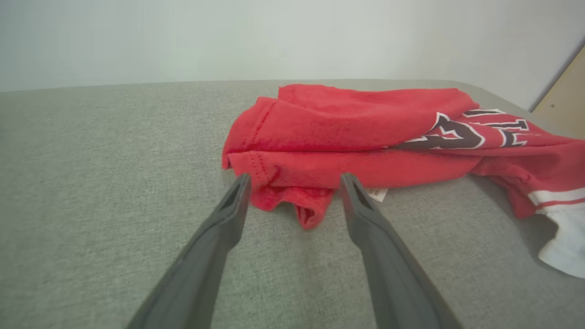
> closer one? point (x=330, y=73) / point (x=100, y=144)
Point (x=100, y=144) is in front.
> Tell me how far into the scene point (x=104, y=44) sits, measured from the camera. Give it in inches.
That's 15.3 in.
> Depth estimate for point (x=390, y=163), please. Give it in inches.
Its depth is about 6.8 in.
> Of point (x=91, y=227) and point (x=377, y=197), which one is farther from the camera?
Point (x=377, y=197) is deeper.
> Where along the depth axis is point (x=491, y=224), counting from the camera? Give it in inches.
Point (x=491, y=224) sits about 7.3 in away.
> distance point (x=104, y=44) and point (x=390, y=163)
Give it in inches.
About 20.8 in apart.
